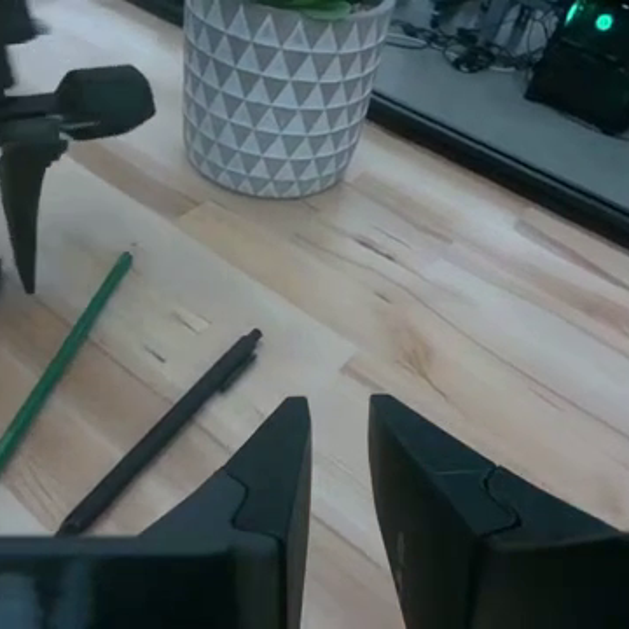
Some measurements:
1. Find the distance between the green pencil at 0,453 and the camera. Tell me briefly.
Close to 9.8 in.
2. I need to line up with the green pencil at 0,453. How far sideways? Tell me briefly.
Roughly 5.4 in left.
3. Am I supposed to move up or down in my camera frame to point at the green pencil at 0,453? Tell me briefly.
It's down.
